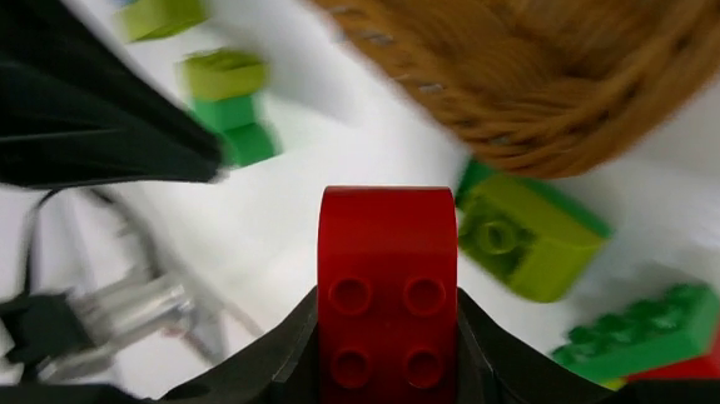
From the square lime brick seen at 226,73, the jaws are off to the right as seen in the photo.
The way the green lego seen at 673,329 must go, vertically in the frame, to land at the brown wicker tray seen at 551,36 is up.
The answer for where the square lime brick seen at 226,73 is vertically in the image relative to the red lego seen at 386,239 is up.
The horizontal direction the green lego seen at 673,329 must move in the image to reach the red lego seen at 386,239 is left.
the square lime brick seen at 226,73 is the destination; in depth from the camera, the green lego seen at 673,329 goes farther
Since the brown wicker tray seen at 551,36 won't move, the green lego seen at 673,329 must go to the left in the image to meet it.
